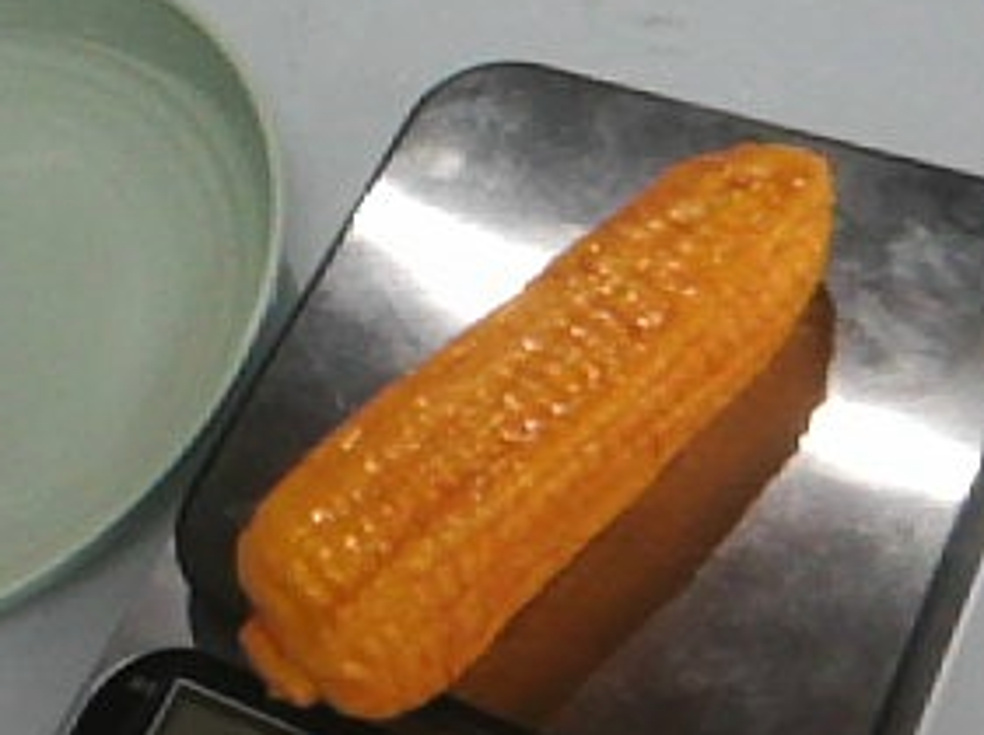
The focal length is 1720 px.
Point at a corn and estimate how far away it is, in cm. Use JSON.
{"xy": [470, 481], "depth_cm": 28.5}
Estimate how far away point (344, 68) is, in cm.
43.6
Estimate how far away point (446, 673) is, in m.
0.293
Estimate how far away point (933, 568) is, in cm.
30.4
